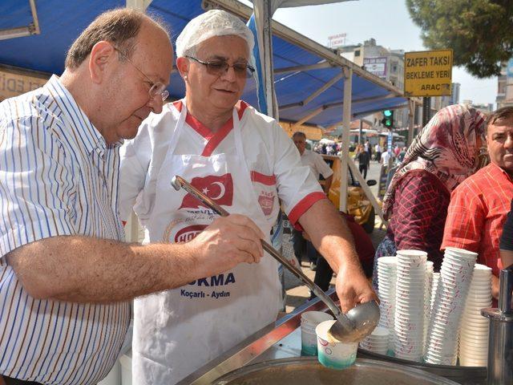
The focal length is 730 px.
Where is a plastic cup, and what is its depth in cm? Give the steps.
Pixel: (333, 348)
Endpoints: (317, 326), (348, 366)
Span in the image = √((348 − 317)² + (366 − 326)²) = 51 px
True span ≈ 9.0 cm
Distance from the camera = focal length × true span / span in the image = 730 × 9.0 / 51 = 128.8 cm
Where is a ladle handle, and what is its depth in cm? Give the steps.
Pixel: (267, 247)
Endpoints: (175, 176), (349, 321)
Span in the image = √((349 − 175)² + (321 − 176)²) = 226 px
True span ≈ 41.2 cm
Distance from the camera = focal length × true span / span in the image = 730 × 41.2 / 226 = 133.1 cm
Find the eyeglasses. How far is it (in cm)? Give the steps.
Pixel: (224, 67)
Endpoints: (185, 56), (254, 71)
Span in the image = √((254 − 185)² + (71 − 56)²) = 71 px
True span ≈ 15.8 cm
Distance from the camera = focal length × true span / span in the image = 730 × 15.8 / 71 = 162.5 cm
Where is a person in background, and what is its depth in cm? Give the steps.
Pixel: (431, 181)
Endpoints: (375, 285), (466, 106)
Span in the image = √((466 − 375)² + (285 − 106)²) = 201 px
True span ≈ 58.2 cm
Distance from the camera = focal length × true span / span in the image = 730 × 58.2 / 201 = 211.4 cm
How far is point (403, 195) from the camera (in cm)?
202.1
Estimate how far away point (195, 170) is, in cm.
162.8
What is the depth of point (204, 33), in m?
1.62
